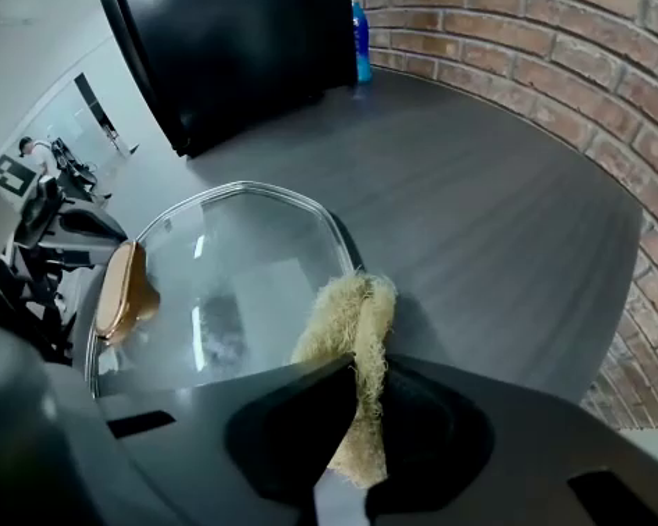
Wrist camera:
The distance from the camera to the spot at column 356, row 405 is 10.3 cm.
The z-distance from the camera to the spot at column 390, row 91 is 35.3 cm.
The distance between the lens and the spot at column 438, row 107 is 28.2 cm.
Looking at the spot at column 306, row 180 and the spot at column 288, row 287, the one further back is the spot at column 306, row 180.
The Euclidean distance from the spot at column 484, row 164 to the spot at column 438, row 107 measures 18.6 cm.
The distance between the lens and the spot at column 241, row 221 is 21.6 cm.
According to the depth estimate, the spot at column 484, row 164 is 18.8 cm from the camera.
